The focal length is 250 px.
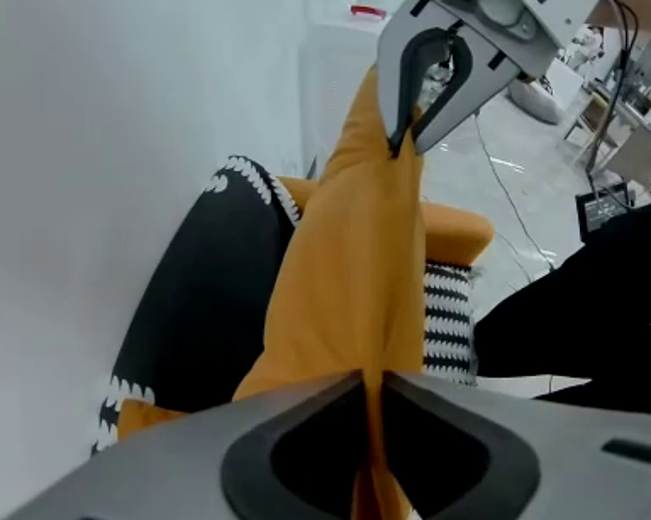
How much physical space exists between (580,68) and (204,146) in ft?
19.66

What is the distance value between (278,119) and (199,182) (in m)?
0.44

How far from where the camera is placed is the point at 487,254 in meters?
1.15

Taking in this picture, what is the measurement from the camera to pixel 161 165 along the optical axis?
37.8 cm

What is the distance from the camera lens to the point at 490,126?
6.003 ft

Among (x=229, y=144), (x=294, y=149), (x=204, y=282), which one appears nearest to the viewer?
(x=204, y=282)

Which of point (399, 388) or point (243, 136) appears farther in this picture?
point (243, 136)

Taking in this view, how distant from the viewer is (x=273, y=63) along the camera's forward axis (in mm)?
626

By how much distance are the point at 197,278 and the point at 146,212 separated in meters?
0.14

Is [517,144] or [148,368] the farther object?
[517,144]

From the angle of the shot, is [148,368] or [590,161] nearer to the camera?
[148,368]

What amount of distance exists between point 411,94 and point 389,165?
0.199 ft

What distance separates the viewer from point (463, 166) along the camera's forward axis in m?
1.50

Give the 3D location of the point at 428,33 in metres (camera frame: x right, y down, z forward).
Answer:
(0.064, -0.156, 0.128)

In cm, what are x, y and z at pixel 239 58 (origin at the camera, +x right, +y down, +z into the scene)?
(-20.6, -44.1, 47.4)

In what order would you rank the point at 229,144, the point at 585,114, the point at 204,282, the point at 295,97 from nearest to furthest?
the point at 204,282
the point at 229,144
the point at 295,97
the point at 585,114

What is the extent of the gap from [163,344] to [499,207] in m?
1.68

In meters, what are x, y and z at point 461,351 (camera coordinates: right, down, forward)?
(0.344, 0.242, 0.581)

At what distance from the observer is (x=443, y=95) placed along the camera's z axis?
147 mm

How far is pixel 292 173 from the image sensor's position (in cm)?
101.0

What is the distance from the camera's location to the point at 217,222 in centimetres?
48.8

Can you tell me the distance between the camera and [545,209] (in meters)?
1.32

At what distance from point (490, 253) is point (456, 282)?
2.211ft
